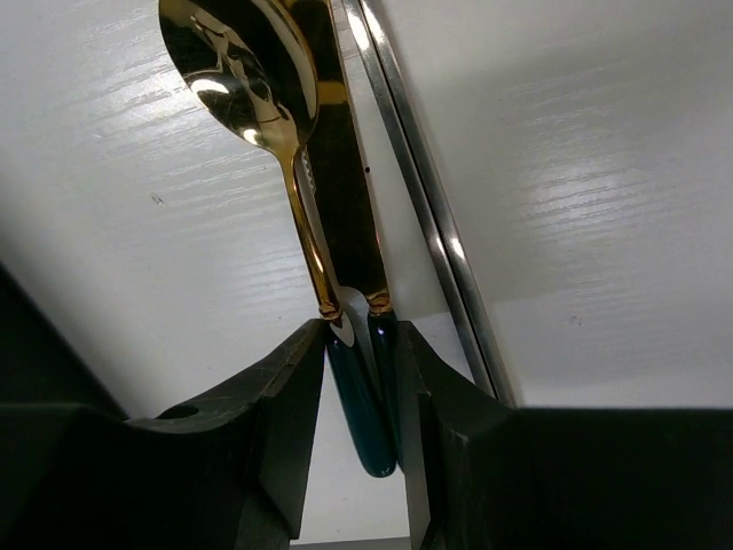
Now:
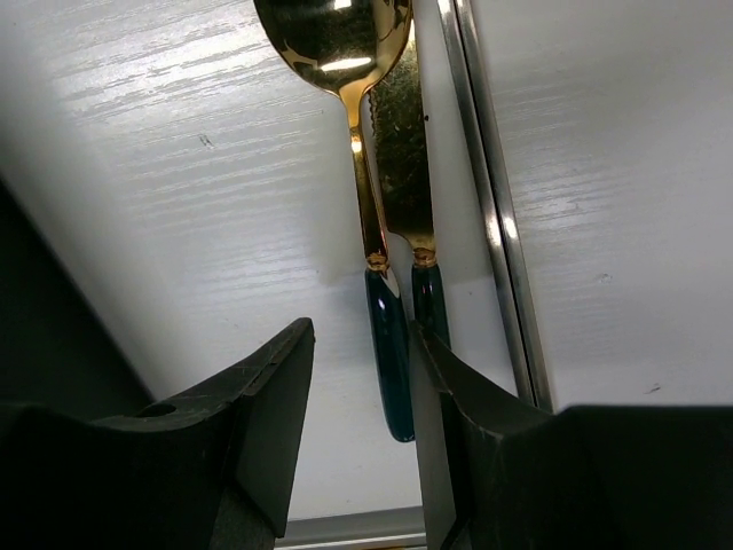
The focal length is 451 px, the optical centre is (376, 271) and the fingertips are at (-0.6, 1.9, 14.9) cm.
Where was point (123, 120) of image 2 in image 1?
[80, 184]
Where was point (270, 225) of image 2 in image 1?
[228, 275]
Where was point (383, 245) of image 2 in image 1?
[334, 297]
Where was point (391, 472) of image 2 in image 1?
[373, 505]
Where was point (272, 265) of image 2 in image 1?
[235, 312]
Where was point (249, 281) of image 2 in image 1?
[215, 327]
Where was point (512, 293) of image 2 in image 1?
[473, 334]
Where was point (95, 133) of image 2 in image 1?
[57, 197]
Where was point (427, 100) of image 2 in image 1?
[365, 152]
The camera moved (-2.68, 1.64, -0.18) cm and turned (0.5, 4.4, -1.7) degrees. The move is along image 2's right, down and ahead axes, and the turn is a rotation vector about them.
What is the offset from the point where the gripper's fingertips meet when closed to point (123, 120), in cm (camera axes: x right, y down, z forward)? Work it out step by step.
Match in image 1: (80, 184)
Lens distortion: small
With the camera's turn undone = (80, 184) rotated by (-0.5, -4.4, 1.7) degrees = (31, 174)
Parallax in x = 31 - 123 = -92 px
Pixels from centre = 31 - 376 = -345 px
Depth = (focal length * move right - pixels from centre * move ahead) / parallax = (451 * (-2.68) - (-345) * (-0.18)) / (-92) = (-1208.68 - 62.1) / (-92) = -1270.78 / (-92) = 13.8 cm
Right of the camera ~ -7.9 cm
Down from the camera ~ -4.7 cm
Offset = (right, down, depth) - fingertips = (-7.9, -4.7, 13.8) - (-0.6, 1.9, 14.9) = (-7.3, -6.6, -1.1) cm
Is that point where the fingertips would close? no
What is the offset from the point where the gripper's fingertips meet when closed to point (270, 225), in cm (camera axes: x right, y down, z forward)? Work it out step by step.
Match in image 1: (228, 275)
Lens distortion: small
With the camera's turn undone = (228, 275) rotated by (-0.5, -4.4, 1.7) degrees = (188, 274)
Parallax in x = 188 - 270 = -82 px
Pixels from centre = 188 - 376 = -188 px
Depth = (focal length * move right - pixels from centre * move ahead) / parallax = (451 * (-2.68) - (-188) * (-0.18)) / (-82) = (-1208.68 - 33.84) / (-82) = -1242.52 / (-82) = 15.2 cm
Right of the camera = (x - centre x) * depth / focal length = (270 - 376) * 15.2 / 451 = -3.6 cm
Down from the camera = (y - centre y) * depth / focal length = (225 - 271) * 15.2 / 451 = -1.6 cm
Offset = (right, down, depth) - fingertips = (-3.6, -1.6, 15.2) - (-0.6, 1.9, 14.9) = (-3.0, -3.5, 0.3) cm
Is that point where the fingertips would close? no
